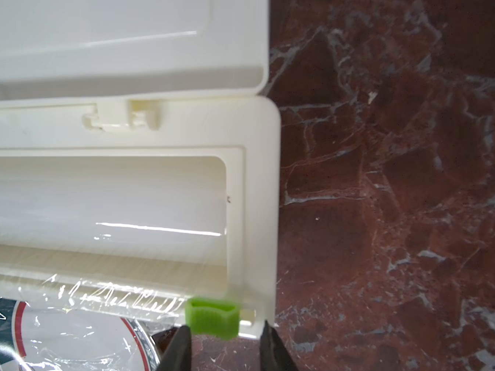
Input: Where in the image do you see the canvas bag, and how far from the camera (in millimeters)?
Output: not in frame
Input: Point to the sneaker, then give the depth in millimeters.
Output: sneaker not visible
Input: Can you see a green slider? (yes/no)
Output: yes
